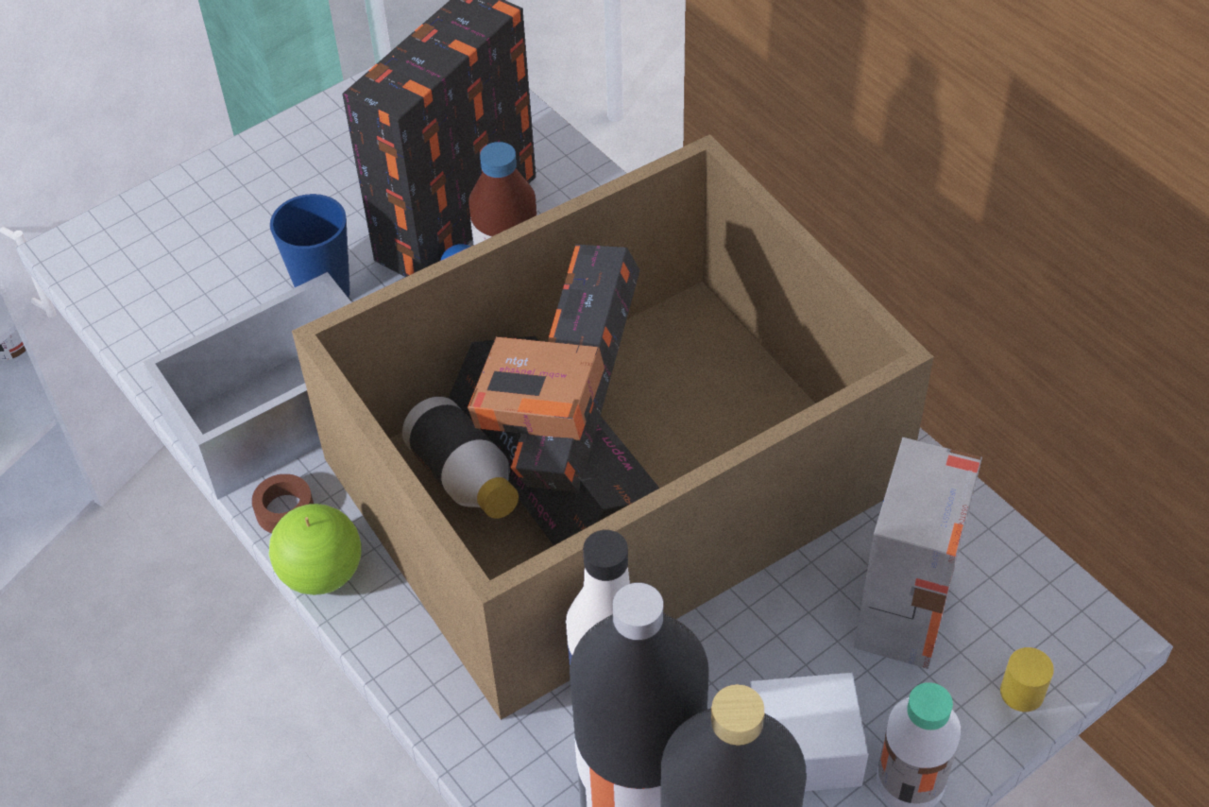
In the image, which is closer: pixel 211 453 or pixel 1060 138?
pixel 211 453

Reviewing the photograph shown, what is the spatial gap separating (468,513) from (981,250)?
0.716m

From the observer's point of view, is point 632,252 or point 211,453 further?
point 632,252

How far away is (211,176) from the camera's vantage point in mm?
1701

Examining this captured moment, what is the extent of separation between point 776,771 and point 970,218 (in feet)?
3.212

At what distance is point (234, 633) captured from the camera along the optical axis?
2.346 m

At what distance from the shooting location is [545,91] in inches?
118.74

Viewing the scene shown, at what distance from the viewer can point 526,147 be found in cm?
164.5

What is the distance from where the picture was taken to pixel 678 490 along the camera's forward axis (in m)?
1.242

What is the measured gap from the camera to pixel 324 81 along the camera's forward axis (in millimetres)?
2616

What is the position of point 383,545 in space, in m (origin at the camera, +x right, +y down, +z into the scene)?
(-0.183, 0.118, 1.419)

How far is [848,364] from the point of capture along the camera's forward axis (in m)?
1.412

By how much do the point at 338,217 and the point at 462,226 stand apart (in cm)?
12.3

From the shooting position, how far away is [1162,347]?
5.560 feet

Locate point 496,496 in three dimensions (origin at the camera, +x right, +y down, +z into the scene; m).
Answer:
(-0.085, 0.073, 1.341)

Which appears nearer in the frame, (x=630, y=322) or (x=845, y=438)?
(x=845, y=438)

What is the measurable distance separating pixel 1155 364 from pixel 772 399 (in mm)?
458
